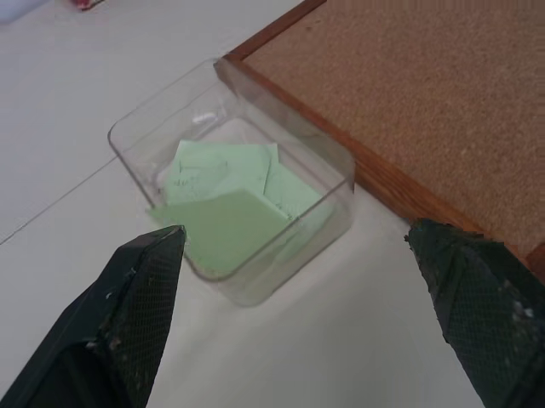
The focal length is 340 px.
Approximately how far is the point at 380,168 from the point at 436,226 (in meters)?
0.133

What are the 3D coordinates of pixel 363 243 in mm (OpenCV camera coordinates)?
(55, 23, 205)

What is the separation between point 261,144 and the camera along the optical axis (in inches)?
10.51

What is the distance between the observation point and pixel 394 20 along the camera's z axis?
0.281 m

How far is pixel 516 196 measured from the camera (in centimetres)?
18.7

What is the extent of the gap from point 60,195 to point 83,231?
5.2 cm

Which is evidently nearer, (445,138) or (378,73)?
(445,138)

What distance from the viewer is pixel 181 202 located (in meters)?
0.246

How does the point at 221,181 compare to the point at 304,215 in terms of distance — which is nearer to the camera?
the point at 304,215

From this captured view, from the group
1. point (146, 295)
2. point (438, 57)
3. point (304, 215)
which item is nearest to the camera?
point (146, 295)

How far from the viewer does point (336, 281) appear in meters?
0.198

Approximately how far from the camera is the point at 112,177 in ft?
0.943

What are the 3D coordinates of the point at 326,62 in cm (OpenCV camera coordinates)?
(4.5, -12.0, 27.8)

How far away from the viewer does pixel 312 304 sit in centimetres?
19.5

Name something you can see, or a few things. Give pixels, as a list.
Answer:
- clear box [128,140]

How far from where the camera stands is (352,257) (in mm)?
202

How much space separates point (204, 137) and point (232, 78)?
0.059 metres

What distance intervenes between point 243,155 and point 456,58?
17.3cm
